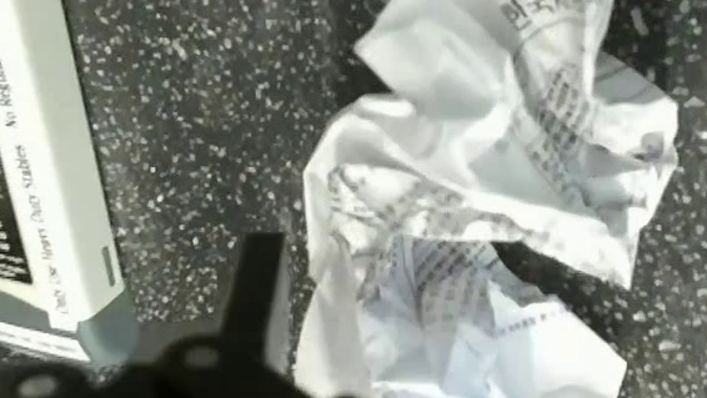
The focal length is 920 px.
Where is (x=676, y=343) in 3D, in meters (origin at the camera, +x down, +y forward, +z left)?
(0.038, 0.242, -0.084)

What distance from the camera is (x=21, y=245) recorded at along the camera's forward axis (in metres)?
0.300

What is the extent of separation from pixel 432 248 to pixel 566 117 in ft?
0.203

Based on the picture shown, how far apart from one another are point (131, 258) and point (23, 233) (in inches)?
1.44

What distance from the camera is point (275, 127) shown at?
0.861 ft

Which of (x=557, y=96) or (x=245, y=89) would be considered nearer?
(x=557, y=96)

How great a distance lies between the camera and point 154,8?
260mm

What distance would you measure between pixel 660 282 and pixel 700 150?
39mm

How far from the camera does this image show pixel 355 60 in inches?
9.47

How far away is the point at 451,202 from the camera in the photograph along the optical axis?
0.189 m

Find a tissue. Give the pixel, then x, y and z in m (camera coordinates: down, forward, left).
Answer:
(485, 145), at (-0.010, 0.172, -0.025)

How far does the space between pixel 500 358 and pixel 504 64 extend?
0.084 metres

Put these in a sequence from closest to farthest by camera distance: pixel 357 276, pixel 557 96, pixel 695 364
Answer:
pixel 557 96, pixel 357 276, pixel 695 364

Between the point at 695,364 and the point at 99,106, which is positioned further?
the point at 99,106

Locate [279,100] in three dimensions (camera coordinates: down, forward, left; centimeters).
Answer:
(-2.8, 25.7, 2.1)

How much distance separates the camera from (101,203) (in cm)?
30.3

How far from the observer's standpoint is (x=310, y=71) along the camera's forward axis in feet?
0.815

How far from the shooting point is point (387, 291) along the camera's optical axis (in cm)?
21.1
